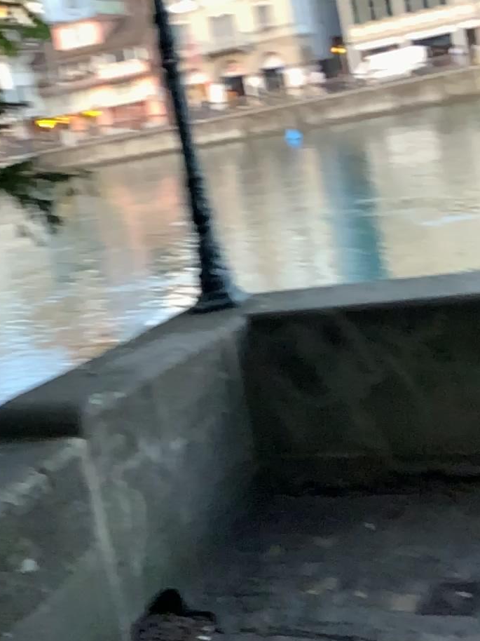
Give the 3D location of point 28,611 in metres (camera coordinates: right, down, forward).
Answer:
(-0.59, 0.80, 3.15)

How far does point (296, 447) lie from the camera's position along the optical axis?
14.9 feet

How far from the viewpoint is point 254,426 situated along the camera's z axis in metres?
4.58

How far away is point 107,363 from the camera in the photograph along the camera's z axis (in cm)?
395

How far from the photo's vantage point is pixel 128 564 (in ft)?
11.9

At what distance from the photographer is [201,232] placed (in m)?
4.72

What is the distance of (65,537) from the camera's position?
3317 millimetres

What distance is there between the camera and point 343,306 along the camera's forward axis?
4.35m

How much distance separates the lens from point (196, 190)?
469cm

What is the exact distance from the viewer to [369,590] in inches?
143
